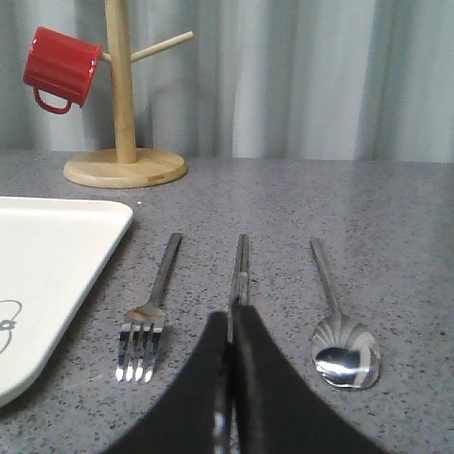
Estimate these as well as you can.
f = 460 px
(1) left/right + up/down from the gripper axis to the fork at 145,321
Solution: In the gripper's frame, pointing the fingers straight at the fork at 145,321 calls for a shift of 0.050 metres left and 0.080 metres down.
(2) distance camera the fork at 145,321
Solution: The distance between the camera and the fork at 145,321 comes out to 0.268 metres.
